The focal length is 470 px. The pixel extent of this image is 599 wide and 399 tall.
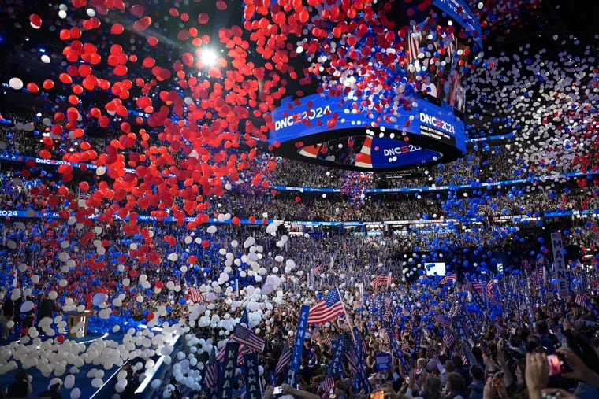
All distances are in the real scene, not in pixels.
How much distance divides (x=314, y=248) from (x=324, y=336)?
66.6 ft

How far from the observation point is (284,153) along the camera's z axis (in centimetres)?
1005

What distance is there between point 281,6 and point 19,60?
19.2 metres

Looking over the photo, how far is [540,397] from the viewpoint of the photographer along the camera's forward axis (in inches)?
77.6

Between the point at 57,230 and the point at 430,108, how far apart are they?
1642cm

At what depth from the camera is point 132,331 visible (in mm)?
8070

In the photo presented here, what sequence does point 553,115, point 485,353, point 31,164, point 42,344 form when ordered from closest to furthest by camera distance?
point 485,353
point 42,344
point 31,164
point 553,115

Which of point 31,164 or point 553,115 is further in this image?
point 553,115

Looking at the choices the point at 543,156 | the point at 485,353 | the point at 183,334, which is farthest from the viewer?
the point at 543,156

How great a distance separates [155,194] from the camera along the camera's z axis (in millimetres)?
7250

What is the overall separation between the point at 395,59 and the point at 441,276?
1896cm

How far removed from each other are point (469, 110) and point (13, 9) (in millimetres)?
14162

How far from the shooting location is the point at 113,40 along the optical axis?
523 inches

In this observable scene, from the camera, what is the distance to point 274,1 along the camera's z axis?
744 cm

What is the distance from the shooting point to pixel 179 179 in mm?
7473

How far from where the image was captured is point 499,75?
13.5 meters

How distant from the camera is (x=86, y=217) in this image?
22.6ft

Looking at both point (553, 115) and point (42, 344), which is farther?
point (553, 115)

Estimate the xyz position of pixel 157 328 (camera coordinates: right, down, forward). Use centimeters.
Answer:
(-317, 288, 1038)

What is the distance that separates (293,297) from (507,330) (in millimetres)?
8380

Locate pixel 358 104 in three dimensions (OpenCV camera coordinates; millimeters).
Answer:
(1029, -1671, 8172)

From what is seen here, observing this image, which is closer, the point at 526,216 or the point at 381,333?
the point at 381,333

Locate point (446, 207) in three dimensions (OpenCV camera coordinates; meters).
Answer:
(8.27, 0.44, 26.23)
